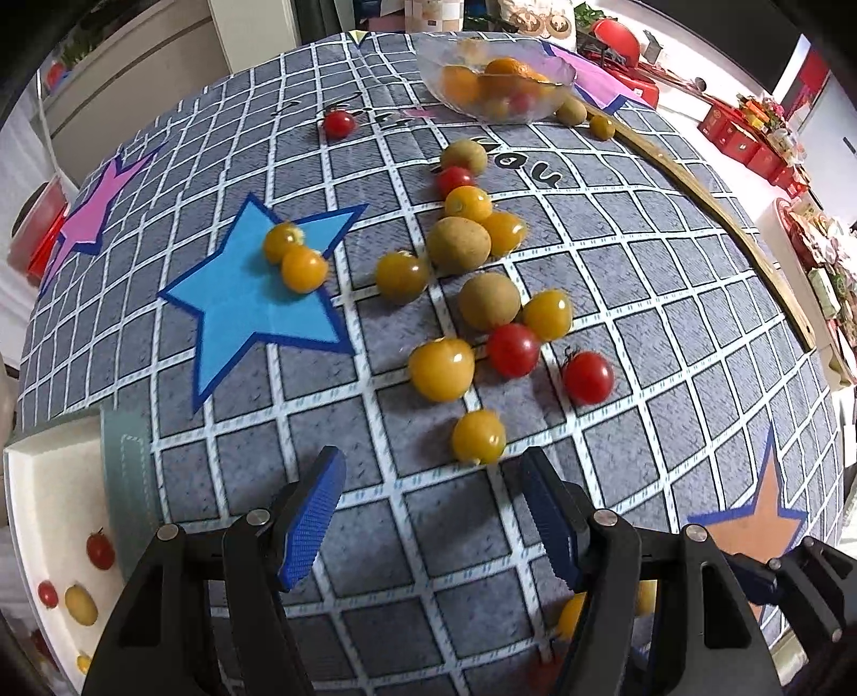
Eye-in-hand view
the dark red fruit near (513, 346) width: 2.0 cm
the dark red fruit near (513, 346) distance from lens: 12.1 cm
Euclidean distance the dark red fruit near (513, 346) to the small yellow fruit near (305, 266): 9.4 cm
